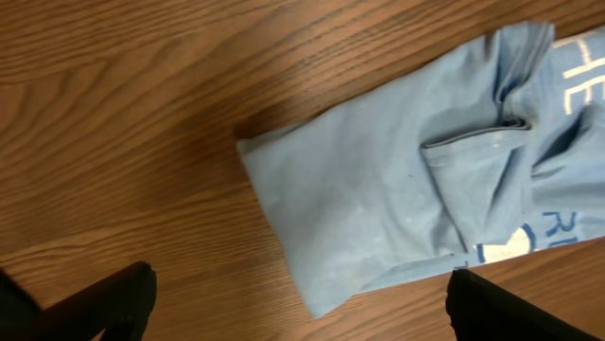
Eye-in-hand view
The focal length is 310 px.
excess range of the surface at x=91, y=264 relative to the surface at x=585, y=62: 0.05 meters.
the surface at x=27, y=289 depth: 0.28 meters.
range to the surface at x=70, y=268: 0.27 meters.
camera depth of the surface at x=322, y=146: 0.25 meters.
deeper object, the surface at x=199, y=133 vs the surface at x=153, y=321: The surface at x=153, y=321.
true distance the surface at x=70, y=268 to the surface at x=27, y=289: 0.05 meters.
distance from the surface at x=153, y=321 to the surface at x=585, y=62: 0.43 meters.
